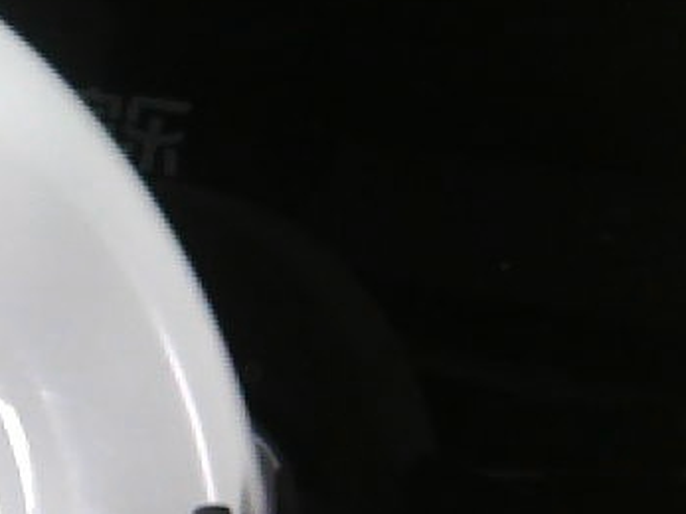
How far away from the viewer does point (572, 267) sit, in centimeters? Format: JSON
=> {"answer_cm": 17}
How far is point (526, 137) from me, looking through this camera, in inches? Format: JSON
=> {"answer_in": 7}
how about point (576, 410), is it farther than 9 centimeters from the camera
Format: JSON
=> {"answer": true}
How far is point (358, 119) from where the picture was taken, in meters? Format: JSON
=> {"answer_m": 0.18}
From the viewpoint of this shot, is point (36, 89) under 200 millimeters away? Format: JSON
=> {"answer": true}
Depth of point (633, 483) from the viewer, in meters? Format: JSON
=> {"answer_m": 0.16}
